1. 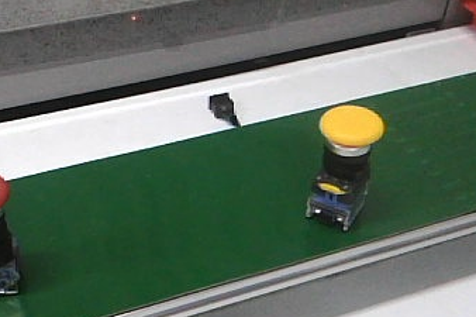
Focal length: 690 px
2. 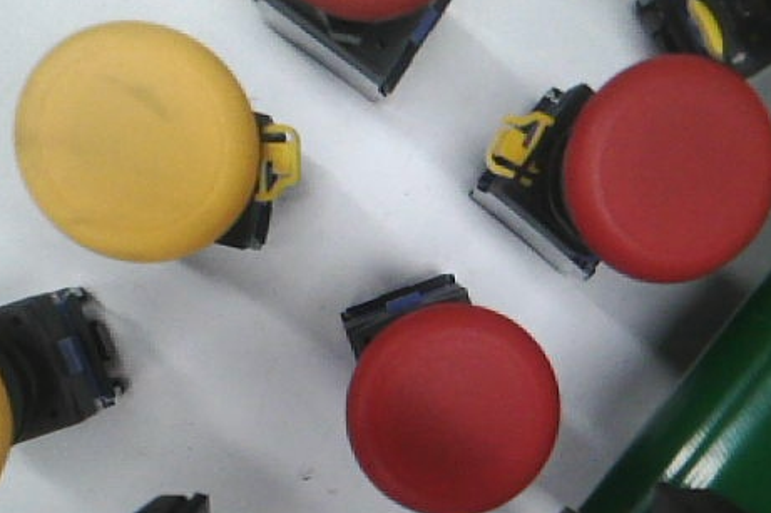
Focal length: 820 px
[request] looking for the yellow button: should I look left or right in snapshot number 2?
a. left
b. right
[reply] a.
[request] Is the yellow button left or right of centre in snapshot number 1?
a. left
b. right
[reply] b.
